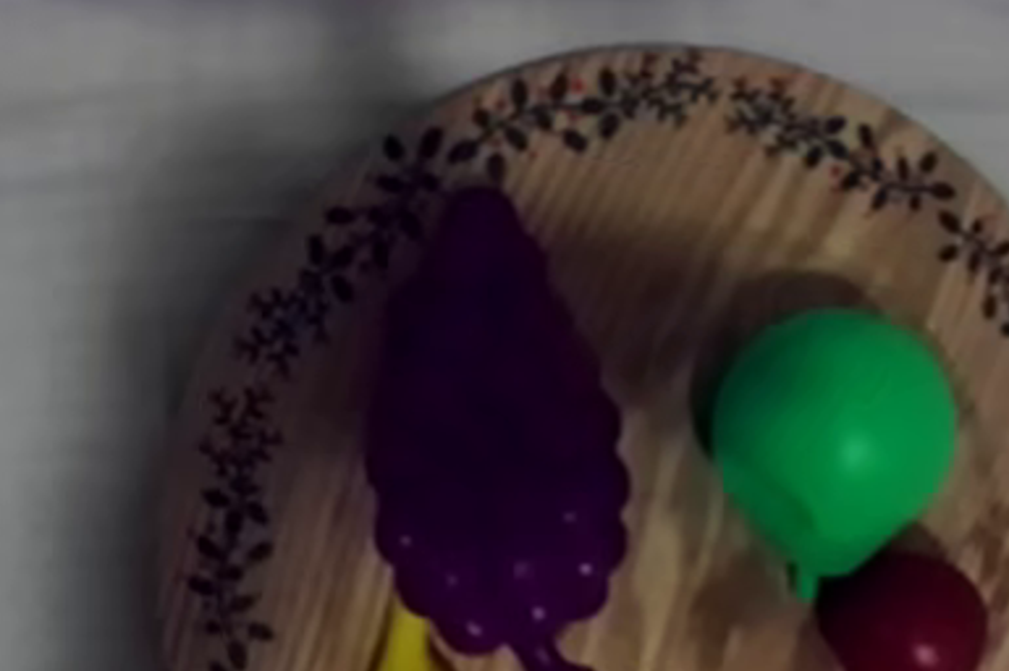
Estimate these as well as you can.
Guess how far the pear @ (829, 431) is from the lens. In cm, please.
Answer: 24.3 cm
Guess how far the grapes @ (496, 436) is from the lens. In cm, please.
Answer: 22.9 cm
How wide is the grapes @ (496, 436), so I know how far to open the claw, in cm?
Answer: 5.9 cm
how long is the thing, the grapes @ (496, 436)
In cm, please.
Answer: 11.1 cm
